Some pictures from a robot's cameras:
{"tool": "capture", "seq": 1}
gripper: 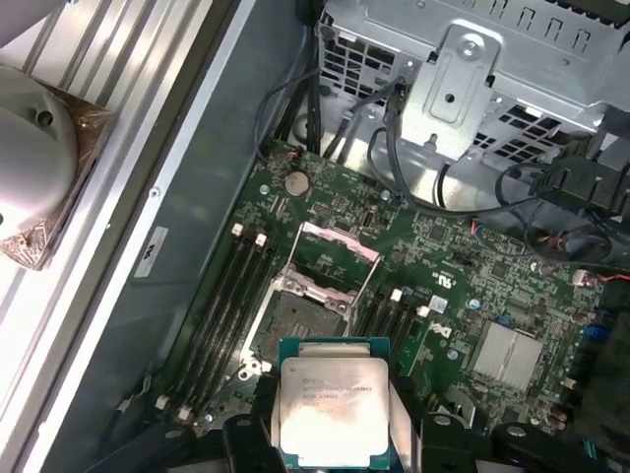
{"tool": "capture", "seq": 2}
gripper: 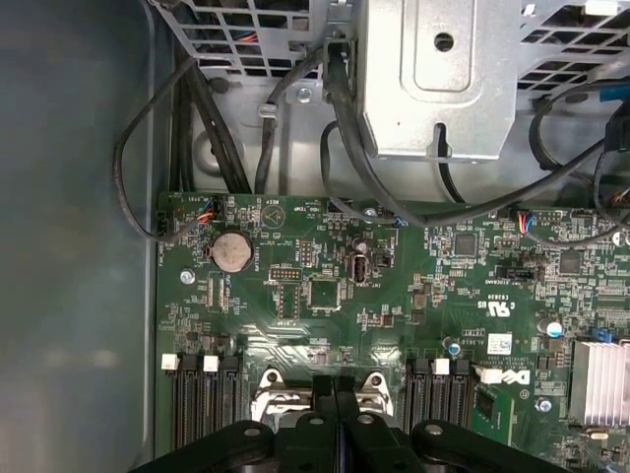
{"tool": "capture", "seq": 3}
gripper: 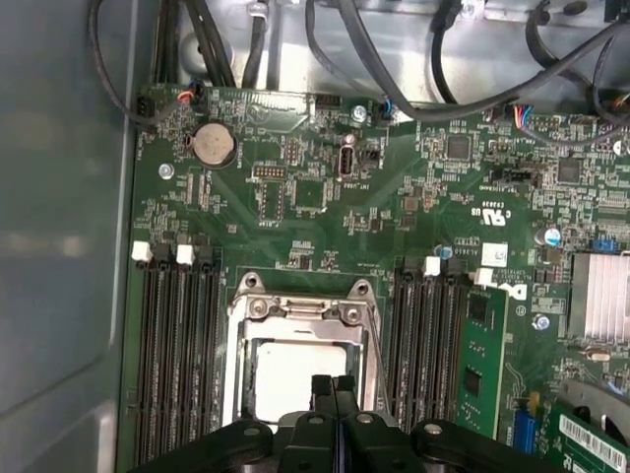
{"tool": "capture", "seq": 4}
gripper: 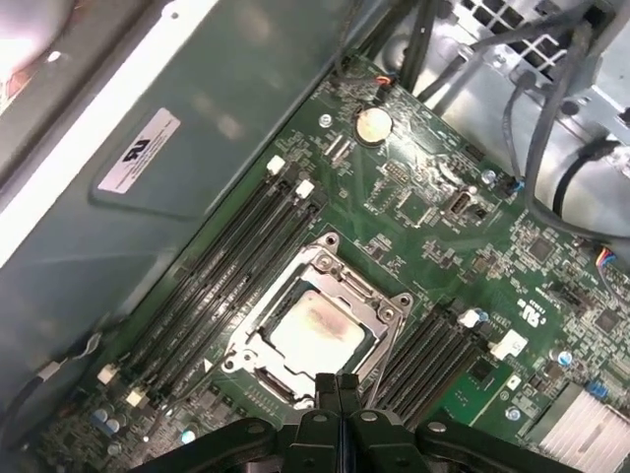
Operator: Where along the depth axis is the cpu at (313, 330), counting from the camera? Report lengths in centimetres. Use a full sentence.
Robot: Measured from the camera, the cpu at (313, 330) is 22.0 centimetres away.
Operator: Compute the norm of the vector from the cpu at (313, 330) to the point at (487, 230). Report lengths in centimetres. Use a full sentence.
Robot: Going straight from the cpu at (313, 330) to the point at (487, 230) covers 11.7 centimetres.
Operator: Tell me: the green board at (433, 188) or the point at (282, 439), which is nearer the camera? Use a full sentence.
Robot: Looking at the green board at (433, 188) and the point at (282, 439), what sits nearer the lens is the point at (282, 439).
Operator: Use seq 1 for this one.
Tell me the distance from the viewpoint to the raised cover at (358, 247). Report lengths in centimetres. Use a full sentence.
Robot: The z-distance from the camera to the raised cover at (358, 247) is 32.2 centimetres.
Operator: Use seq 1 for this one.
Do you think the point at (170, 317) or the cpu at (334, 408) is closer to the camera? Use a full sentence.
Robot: Looking at the point at (170, 317) and the cpu at (334, 408), the camera sits closer to the cpu at (334, 408).
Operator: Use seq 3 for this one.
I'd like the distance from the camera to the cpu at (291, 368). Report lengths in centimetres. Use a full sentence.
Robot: The photo places the cpu at (291, 368) at a depth of 18.9 centimetres.
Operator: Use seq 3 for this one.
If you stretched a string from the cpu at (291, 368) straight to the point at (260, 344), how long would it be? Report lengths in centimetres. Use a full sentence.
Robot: As the crow flies, the cpu at (291, 368) to the point at (260, 344) is 1.9 centimetres.
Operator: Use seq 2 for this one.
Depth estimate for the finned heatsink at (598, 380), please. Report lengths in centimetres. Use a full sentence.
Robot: The estimated depth of the finned heatsink at (598, 380) from the camera is 20.2 centimetres.
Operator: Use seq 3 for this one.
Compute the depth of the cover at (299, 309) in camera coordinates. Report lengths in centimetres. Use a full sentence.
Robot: The cover at (299, 309) is at a depth of 19.1 centimetres.
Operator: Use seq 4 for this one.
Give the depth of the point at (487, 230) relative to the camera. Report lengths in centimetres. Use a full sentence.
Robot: Seen from the camera, the point at (487, 230) lies at a depth of 22.9 centimetres.
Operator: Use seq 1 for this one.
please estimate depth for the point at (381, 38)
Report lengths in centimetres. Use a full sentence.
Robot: The photo places the point at (381, 38) at a depth of 25.3 centimetres.
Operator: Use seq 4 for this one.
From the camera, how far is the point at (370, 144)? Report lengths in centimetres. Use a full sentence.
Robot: The depth of the point at (370, 144) is 22.5 centimetres.
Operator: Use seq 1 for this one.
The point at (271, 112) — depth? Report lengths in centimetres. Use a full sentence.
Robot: The z-distance from the camera to the point at (271, 112) is 31.8 centimetres.
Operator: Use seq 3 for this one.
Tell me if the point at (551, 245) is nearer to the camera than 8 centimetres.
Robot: No
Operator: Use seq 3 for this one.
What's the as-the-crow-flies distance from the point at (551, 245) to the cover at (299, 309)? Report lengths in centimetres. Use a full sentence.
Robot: The real-world distance between the point at (551, 245) and the cover at (299, 309) is approximately 13.3 centimetres.
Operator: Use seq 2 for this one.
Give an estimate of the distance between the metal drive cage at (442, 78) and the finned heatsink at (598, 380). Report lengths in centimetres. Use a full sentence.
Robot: The estimated distance from the finned heatsink at (598, 380) to the metal drive cage at (442, 78) is 18.4 centimetres.
